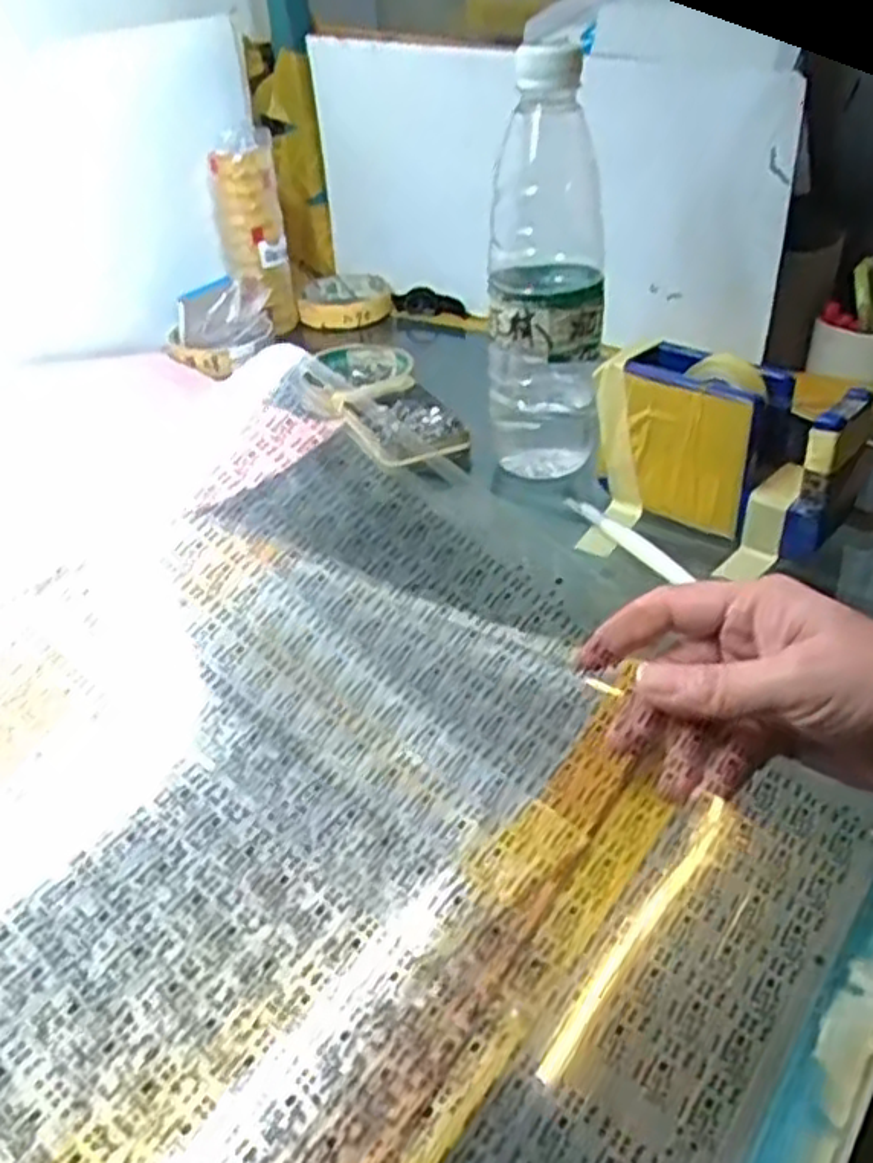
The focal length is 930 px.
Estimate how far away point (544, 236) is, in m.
0.489
